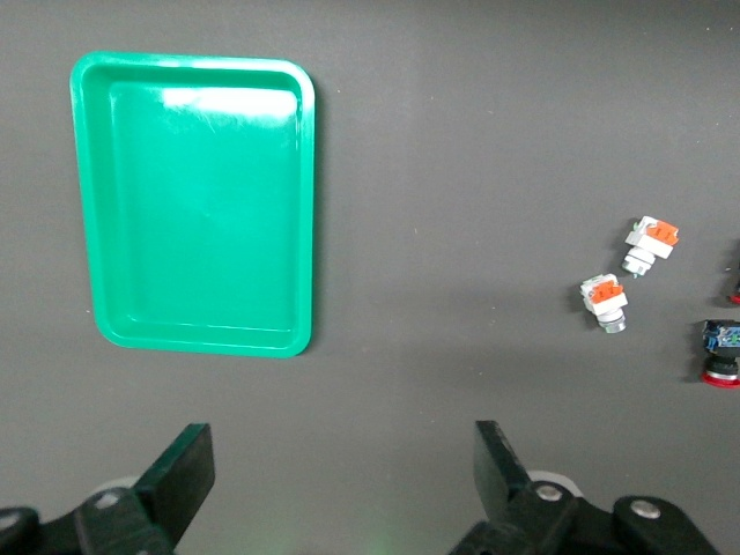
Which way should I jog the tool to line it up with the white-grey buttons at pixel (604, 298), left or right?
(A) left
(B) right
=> (B) right
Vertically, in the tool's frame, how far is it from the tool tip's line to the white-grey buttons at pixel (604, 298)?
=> up by 0.014 meters
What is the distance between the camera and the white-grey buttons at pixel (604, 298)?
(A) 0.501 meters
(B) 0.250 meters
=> (A) 0.501 meters
